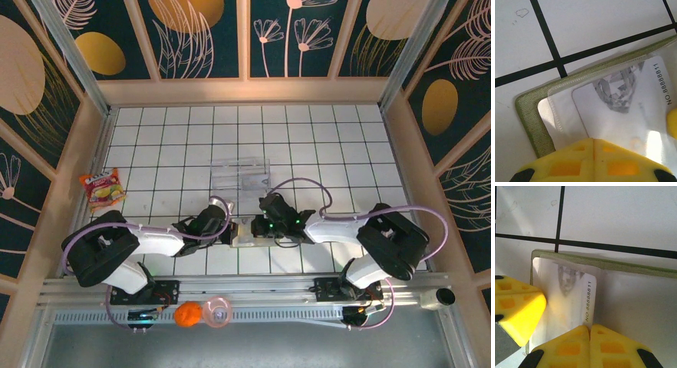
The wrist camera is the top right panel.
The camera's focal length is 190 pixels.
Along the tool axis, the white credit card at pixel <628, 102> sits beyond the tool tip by 1.6 cm.
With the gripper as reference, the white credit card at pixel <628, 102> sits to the right.
